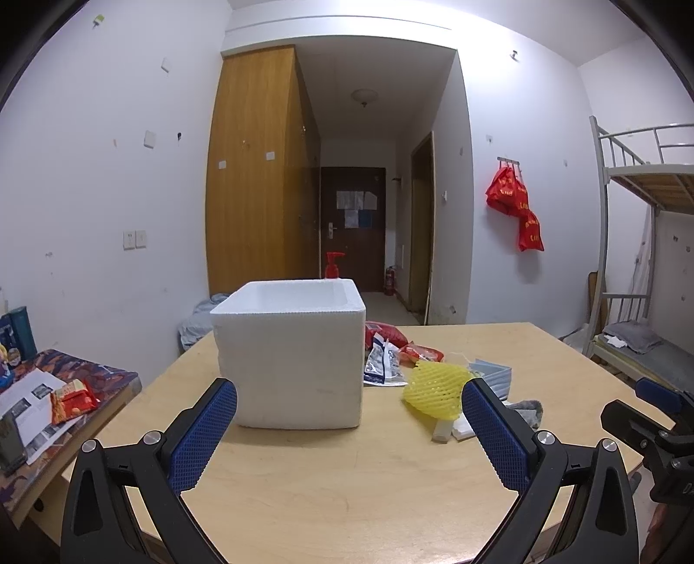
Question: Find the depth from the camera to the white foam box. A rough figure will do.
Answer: about 0.28 metres

